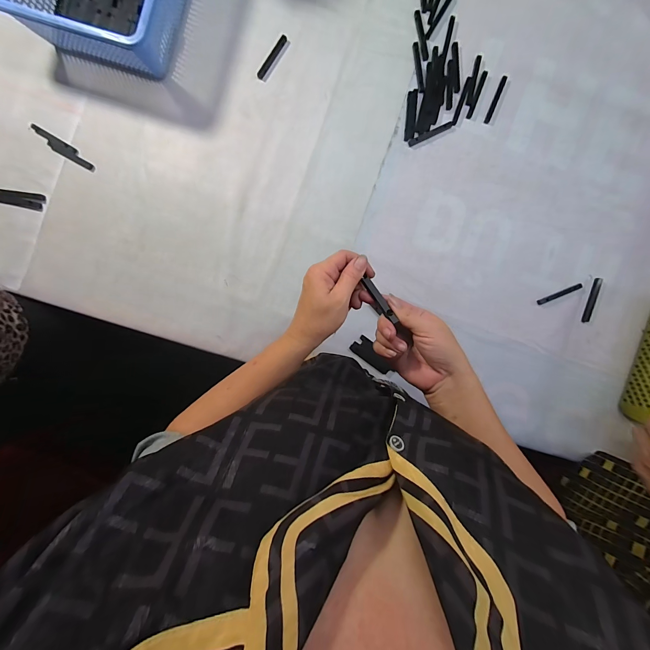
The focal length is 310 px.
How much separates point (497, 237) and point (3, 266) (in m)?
0.837

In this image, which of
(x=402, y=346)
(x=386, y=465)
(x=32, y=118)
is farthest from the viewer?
(x=32, y=118)

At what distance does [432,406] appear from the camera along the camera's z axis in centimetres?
33.8

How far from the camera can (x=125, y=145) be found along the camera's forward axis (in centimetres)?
51.2

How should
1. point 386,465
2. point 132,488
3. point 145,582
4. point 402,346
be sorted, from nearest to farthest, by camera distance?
point 145,582, point 132,488, point 386,465, point 402,346

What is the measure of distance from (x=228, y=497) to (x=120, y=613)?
7.0cm

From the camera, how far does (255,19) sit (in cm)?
50.6

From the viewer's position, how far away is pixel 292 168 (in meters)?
0.514

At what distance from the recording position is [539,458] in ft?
1.868

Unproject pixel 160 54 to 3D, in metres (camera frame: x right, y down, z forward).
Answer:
(-0.258, -0.426, 0.486)

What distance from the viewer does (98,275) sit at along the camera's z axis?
512mm

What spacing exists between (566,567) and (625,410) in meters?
0.501

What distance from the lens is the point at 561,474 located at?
0.532 meters

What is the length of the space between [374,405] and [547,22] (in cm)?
69.7

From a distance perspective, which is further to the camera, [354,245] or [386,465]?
[354,245]

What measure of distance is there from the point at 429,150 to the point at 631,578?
0.650m

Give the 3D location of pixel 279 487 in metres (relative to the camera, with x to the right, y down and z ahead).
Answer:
(-0.031, 0.111, 0.212)

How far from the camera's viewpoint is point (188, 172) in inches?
20.12

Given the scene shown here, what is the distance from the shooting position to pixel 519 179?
51.7 centimetres

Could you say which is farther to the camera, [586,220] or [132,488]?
[586,220]

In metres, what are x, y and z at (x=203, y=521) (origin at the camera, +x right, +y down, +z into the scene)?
(-0.075, 0.121, 0.191)

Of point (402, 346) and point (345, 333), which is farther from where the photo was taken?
point (345, 333)

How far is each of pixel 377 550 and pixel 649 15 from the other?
0.878m
